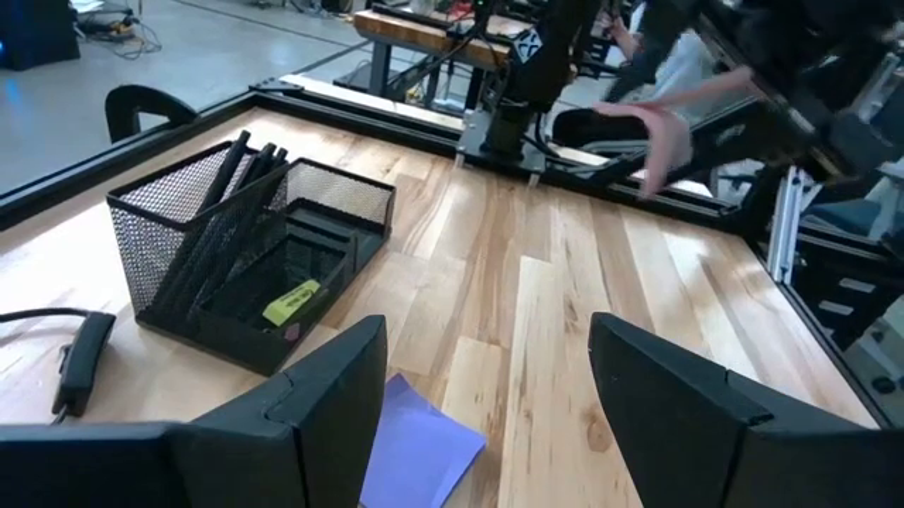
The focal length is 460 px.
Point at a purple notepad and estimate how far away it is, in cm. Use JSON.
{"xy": [425, 452], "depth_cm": 28.2}
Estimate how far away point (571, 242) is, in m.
0.532
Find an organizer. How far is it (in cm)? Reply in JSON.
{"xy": [297, 230], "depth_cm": 36.5}
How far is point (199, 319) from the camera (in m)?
0.297
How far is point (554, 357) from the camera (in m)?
0.374
